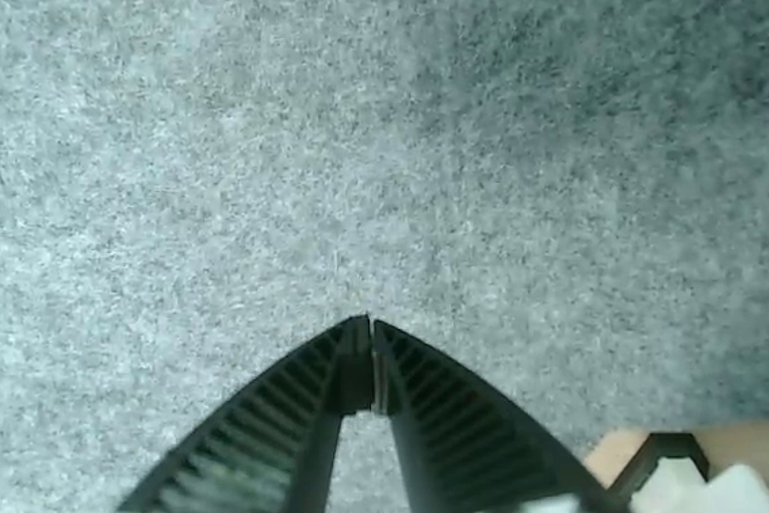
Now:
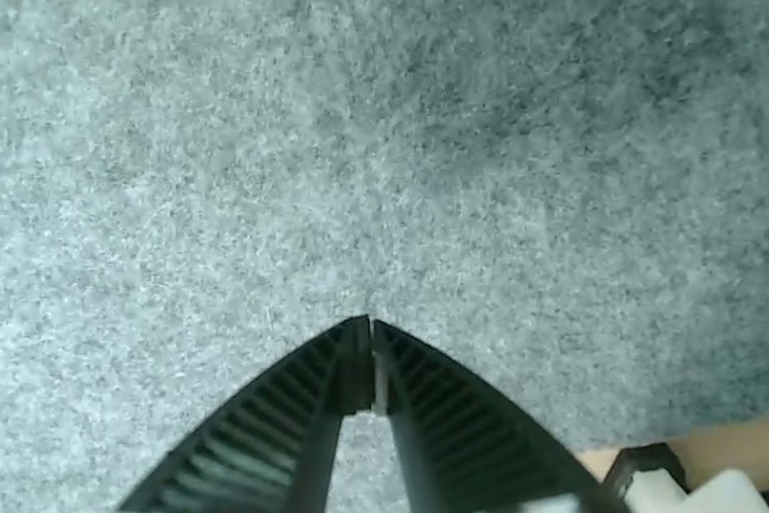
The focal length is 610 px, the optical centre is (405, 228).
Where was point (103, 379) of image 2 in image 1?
[162, 301]
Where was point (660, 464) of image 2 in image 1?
[685, 453]
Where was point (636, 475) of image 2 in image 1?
[662, 461]
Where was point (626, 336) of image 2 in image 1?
[676, 323]
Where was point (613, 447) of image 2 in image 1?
[645, 429]
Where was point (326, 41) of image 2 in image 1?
[440, 1]
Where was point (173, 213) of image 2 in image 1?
[263, 147]
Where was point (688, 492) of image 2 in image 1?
[707, 484]
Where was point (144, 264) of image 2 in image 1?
[224, 193]
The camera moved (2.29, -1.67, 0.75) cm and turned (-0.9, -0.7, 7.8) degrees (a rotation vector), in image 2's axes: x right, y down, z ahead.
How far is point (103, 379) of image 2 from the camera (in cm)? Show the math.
Same point in image 1: (162, 301)
Lens distortion: small
With the camera's turn undone = (162, 301) rotated by (0.9, 0.7, -7.8) degrees = (182, 323)
Shift in x = 182 − 103 = 79 px
Pixels from centre = 182 − 405 = -223 px
Depth = (focal length × move right − pixels from centre × move ahead) ÷ shift = (610 × 2.29 − (-223) × 0.75) ÷ 79 = (1396.9 − (-167.25)) ÷ 79 = 1564.15 ÷ 79 = 19.8 cm
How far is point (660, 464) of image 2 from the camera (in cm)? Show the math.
Same point in image 1: (685, 453)
Lens distortion: small
With the camera's turn undone = (685, 453) rotated by (0.9, 0.7, -7.8) degrees = (720, 403)
Shift in y = 403 − 464 = -61 px
Pixels from centre = 403 − 228 = 175 px
Depth = (focal length × move down − pixels from centre × move ahead) ÷ shift = (610 × (-1.67) − 175 × 0.75) ÷ (-61) = (-1018.7 − 131.25) ÷ (-61) = -1149.95 ÷ (-61) = 18.9 cm
